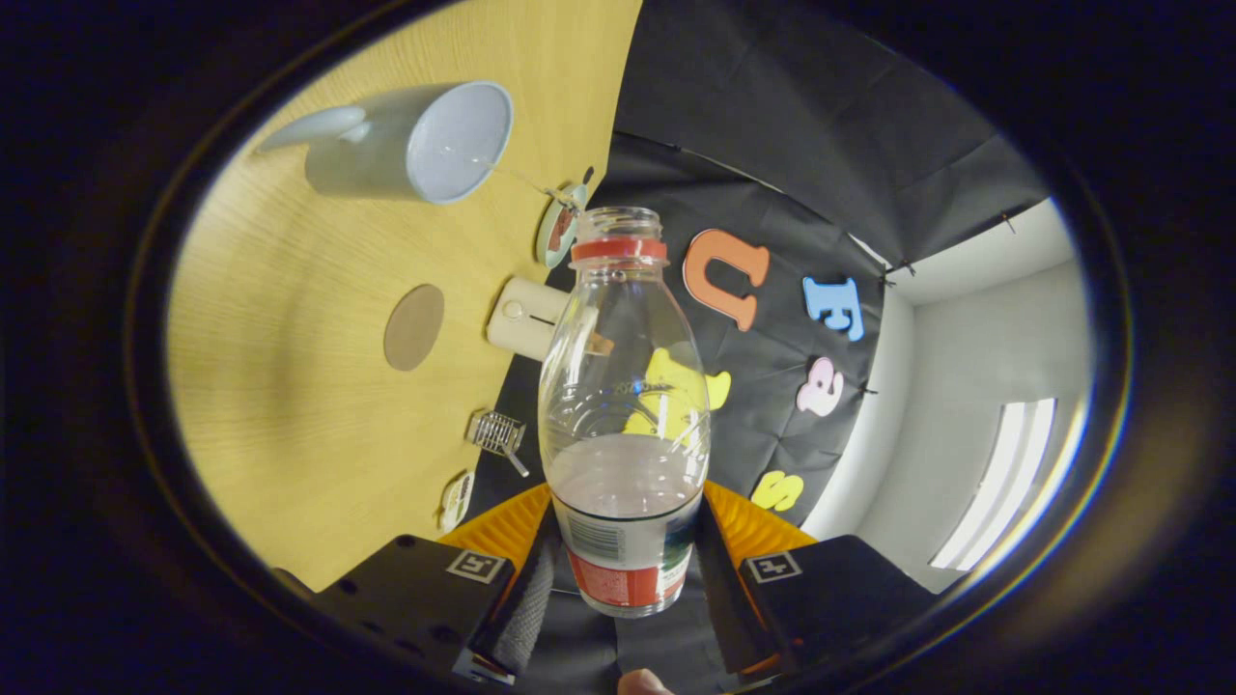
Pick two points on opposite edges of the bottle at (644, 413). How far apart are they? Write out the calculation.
Real size ≈ 5.6 cm
Edge pixels: (539, 413), (709, 413)
Size in pixels = 709 - 539 = 170 px
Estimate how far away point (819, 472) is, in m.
1.128
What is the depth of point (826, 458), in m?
1.130
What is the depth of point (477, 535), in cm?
8.5
